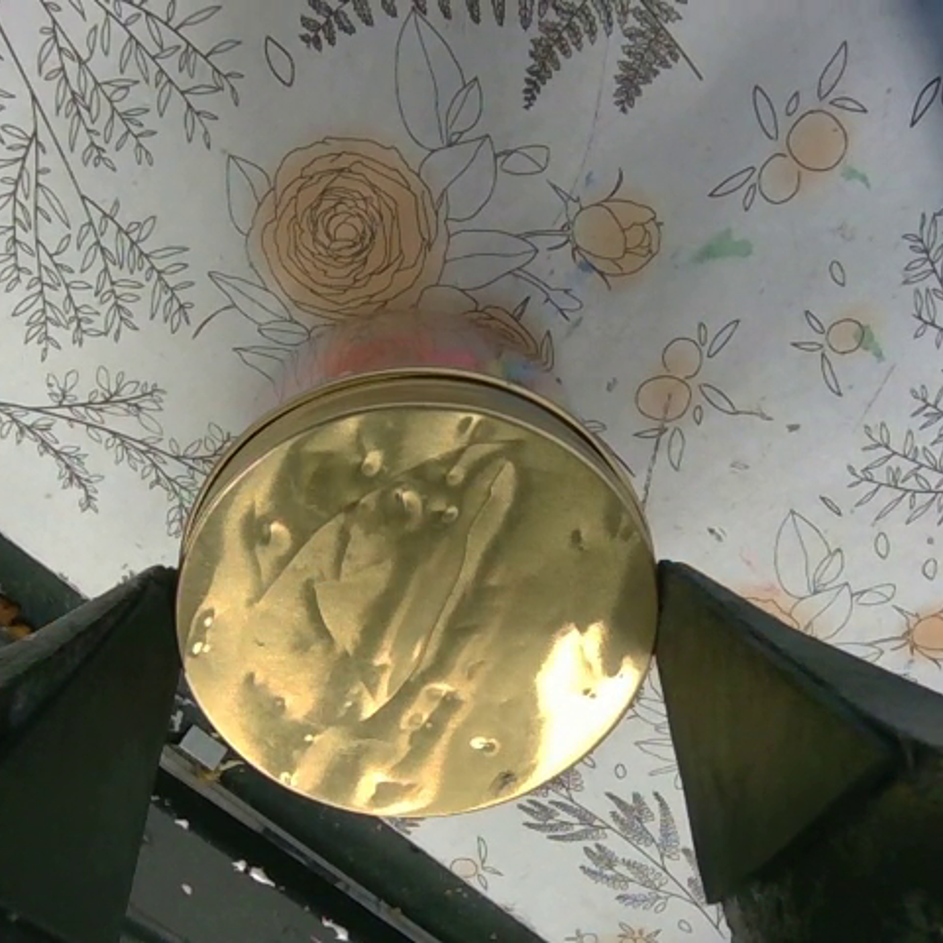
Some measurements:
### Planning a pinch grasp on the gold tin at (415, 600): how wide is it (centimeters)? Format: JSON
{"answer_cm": 7.7}

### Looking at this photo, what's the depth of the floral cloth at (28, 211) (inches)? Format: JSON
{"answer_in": 7.0}

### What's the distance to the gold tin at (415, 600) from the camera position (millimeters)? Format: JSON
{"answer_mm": 136}

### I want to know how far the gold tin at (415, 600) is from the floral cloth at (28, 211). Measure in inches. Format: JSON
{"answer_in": 4.7}

